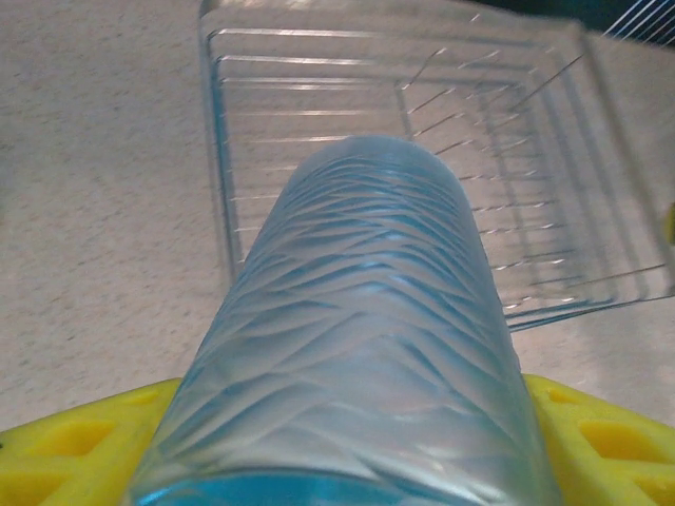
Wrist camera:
- the rack at x=316, y=74/pixel x=107, y=296 closer to camera: pixel x=107, y=296
- dist the blue ribbed cup at x=364, y=337 to the rack at x=316, y=74: 45.9 cm
- depth at the blue ribbed cup at x=364, y=337: 6.8 cm
